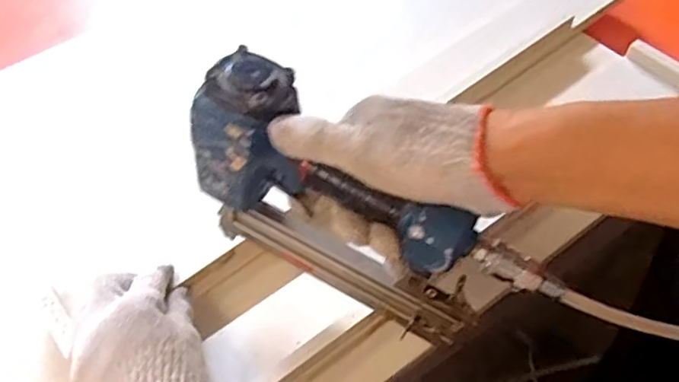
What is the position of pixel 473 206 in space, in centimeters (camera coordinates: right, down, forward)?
(8.1, 0.9, 35.6)

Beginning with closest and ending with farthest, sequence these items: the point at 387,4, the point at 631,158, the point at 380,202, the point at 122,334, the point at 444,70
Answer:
the point at 631,158 → the point at 380,202 → the point at 122,334 → the point at 444,70 → the point at 387,4

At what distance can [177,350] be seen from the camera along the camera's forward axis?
1.395 feet

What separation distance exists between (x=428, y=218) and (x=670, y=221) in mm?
139

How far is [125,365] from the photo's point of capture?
0.412m

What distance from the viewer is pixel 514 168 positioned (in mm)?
337

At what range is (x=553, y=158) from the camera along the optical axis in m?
0.331

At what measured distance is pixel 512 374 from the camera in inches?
36.87

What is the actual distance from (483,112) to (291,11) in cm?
67.6

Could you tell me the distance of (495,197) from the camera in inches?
13.86

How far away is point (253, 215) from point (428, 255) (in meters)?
0.156

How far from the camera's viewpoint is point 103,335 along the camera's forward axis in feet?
1.398

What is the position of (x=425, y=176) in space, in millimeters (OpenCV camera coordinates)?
(50, -9, 344)

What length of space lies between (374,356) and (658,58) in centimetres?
47.3

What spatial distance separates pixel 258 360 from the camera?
1.602 ft

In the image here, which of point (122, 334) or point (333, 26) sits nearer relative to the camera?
point (122, 334)

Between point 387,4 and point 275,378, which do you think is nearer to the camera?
point 275,378

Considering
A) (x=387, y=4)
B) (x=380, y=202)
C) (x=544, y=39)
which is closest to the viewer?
(x=380, y=202)

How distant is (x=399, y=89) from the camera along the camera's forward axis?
83.7 cm

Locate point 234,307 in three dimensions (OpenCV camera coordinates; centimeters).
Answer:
(-9.7, 10.8, 54.6)

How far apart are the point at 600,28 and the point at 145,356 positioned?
2.305 feet

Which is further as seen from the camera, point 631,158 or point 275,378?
point 275,378

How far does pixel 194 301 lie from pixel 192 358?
0.107 meters
